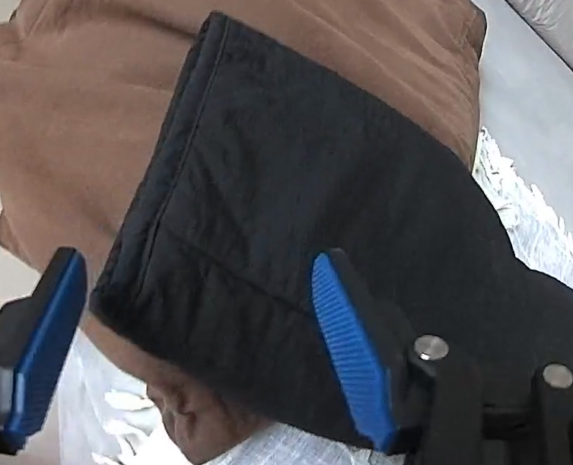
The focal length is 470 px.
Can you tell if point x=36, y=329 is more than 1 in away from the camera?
yes
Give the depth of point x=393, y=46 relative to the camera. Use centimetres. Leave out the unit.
33.7
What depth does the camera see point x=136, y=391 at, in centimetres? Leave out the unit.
18.3
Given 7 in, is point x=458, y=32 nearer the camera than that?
no
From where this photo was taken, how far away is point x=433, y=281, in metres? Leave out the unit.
0.223
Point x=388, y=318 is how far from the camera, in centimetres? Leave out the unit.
9.4
